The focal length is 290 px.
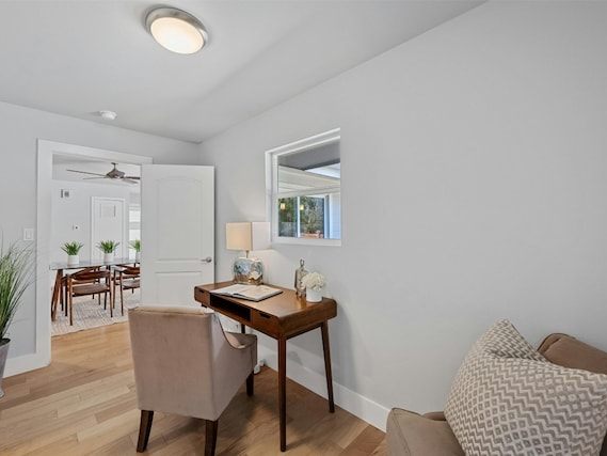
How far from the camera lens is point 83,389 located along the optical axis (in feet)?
7.00

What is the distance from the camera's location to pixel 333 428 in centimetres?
180

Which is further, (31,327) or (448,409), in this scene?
(31,327)

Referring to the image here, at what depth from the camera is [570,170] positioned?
123 cm

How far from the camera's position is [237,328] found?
291cm

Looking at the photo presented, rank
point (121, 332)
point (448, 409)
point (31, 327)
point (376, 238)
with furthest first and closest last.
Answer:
point (121, 332) → point (31, 327) → point (376, 238) → point (448, 409)

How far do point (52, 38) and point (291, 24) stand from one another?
1347 mm

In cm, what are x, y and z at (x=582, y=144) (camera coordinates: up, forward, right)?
(33, 120, 111)

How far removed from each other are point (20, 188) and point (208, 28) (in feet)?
7.52

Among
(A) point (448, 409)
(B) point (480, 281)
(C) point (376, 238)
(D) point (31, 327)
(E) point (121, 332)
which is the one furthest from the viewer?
(E) point (121, 332)

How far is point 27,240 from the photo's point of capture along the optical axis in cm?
242

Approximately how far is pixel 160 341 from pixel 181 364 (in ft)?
0.54

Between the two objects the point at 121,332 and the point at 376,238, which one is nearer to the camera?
the point at 376,238

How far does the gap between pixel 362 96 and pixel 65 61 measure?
1.92 meters

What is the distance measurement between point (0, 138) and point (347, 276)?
3099mm

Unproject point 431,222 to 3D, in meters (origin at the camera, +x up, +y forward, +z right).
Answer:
(0.03, 1.61, 0.70)

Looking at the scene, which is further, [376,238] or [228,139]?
[228,139]

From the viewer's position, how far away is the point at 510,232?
1.37 meters

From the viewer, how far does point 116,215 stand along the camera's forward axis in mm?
6074

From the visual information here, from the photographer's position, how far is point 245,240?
2.41m

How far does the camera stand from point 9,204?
2.34m

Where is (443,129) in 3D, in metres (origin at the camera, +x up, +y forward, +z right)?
(0.53, 1.57, 0.74)

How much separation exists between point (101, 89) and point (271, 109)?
133 centimetres
